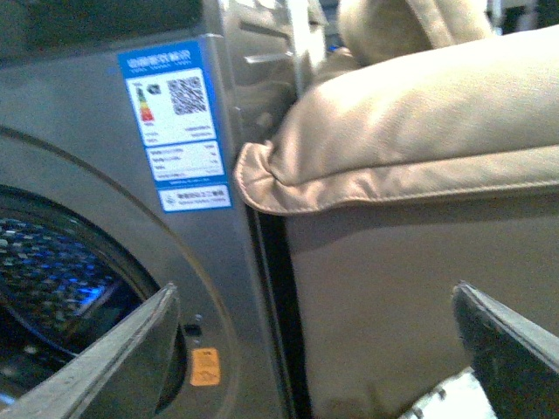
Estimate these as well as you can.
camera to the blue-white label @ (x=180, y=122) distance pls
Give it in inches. approximately 10.6 in
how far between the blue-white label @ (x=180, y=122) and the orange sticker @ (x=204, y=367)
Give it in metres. approximately 0.284 m
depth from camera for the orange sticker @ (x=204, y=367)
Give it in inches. approximately 15.9 in
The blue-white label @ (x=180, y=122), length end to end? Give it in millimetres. approximately 130 mm
